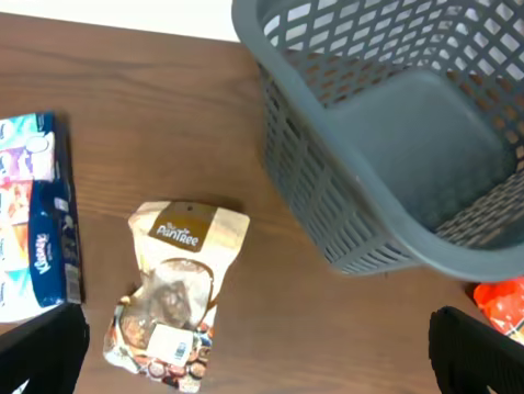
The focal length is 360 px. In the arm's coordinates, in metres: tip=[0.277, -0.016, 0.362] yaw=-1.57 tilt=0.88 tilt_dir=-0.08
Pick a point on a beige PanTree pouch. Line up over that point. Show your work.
Beige PanTree pouch: at (186, 234)
Where the gripper would land: (225, 349)
Error right in the image ≈ -0.055 m
Error up in the image ≈ 0.129 m
Image right, in the arm's axes = (cos(yaw), sin(yaw)) = (cos(-1.57), sin(-1.57)) = (0.001, -1.000)
Image up, in the arm's axes = (-sin(yaw), cos(yaw)) = (1.000, 0.001)
Move = error right · image right + error up · image up = -0.055 · (0.001, -1.000) + 0.129 · (1.000, 0.001) = (0.129, 0.055) m
Target = tip + move = (0.277, -0.016) + (0.129, 0.055) = (0.406, 0.039) m
Distance to move = √(0.129² + 0.055²) = 0.140 m
Lined up before moving (within 0.02 m)? 0.140 ≥ 0.02, so no
